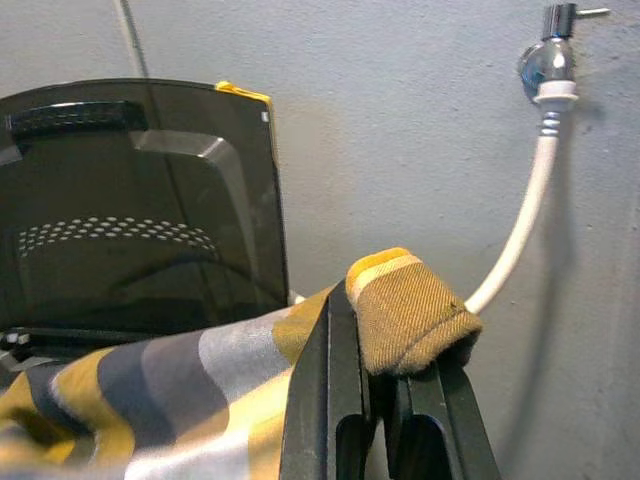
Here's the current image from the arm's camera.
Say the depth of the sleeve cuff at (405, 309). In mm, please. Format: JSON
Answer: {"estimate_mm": 74}
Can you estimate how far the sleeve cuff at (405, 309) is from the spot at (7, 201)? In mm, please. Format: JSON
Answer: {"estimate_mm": 505}
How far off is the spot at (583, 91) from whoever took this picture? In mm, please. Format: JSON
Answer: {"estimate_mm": 370}
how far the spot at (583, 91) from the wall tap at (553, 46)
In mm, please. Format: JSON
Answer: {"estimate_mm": 52}
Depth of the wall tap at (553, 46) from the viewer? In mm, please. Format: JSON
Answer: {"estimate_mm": 355}
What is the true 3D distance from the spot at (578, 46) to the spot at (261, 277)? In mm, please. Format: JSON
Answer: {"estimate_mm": 355}
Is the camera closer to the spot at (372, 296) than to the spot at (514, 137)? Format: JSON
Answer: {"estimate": true}
